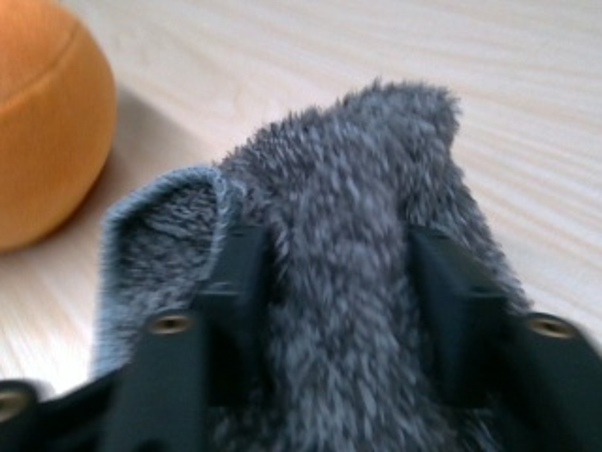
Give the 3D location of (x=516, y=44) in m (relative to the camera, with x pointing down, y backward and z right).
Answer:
(-0.108, -0.244, 0.128)

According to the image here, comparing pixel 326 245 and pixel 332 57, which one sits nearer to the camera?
pixel 326 245

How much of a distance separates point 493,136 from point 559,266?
0.07m

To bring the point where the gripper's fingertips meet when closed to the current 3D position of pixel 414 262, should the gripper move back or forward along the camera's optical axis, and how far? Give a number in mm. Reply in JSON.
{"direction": "back", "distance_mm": 24}

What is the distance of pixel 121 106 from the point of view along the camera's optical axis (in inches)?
9.80

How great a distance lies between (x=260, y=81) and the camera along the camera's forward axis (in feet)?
0.82

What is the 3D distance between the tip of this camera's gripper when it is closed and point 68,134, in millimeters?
120

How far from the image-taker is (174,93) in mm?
252

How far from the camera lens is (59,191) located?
0.551 feet

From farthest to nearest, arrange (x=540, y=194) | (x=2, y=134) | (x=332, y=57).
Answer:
(x=332, y=57), (x=540, y=194), (x=2, y=134)

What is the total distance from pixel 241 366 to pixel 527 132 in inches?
7.23

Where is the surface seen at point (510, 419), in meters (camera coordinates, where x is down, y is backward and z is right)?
(0.031, -0.066, 0.034)

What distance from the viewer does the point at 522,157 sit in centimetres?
18.5

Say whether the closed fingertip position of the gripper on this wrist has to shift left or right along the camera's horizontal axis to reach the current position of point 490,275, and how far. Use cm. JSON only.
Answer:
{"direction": "right", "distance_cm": 2.7}

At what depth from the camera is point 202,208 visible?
0.11 metres

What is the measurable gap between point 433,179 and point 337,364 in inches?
2.13

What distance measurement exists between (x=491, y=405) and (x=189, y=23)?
0.33 m

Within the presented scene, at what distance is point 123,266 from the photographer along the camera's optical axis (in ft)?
0.37

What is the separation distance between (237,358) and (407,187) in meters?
0.06

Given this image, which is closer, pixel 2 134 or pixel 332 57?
pixel 2 134

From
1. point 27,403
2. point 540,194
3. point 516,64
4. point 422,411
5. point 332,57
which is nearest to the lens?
point 27,403

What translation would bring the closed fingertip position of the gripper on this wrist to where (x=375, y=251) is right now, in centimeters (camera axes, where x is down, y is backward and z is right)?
(-0.1, 2.7, 0.8)

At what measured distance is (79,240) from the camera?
0.597 ft

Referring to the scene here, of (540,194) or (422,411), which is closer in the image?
(422,411)

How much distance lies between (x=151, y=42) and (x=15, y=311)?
0.22m

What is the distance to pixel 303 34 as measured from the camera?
11.07 inches

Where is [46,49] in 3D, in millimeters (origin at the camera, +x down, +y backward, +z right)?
(-66, -151, -96)
